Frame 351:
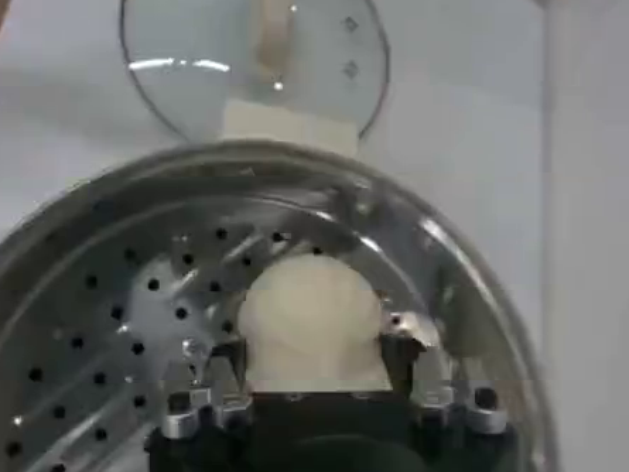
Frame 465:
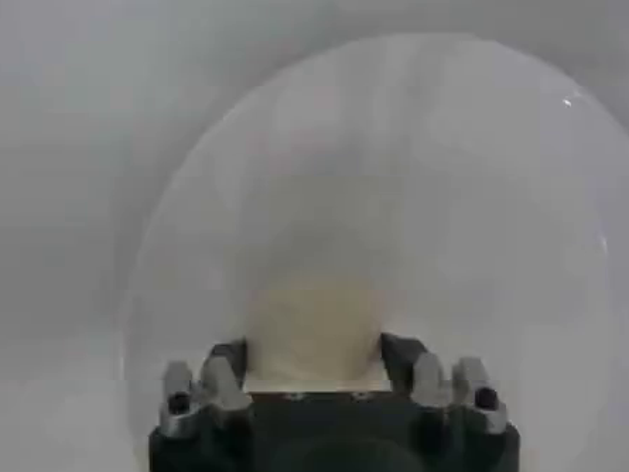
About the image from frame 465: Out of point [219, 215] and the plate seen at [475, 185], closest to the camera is point [219, 215].
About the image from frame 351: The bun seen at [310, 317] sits 8 inches from the camera.
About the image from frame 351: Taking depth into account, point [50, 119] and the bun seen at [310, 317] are 14 inches apart.
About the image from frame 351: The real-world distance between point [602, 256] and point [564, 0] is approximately 14 inches.
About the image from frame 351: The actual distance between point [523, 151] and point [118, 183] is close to 20 inches.
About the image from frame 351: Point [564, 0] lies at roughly 24 inches from the camera.
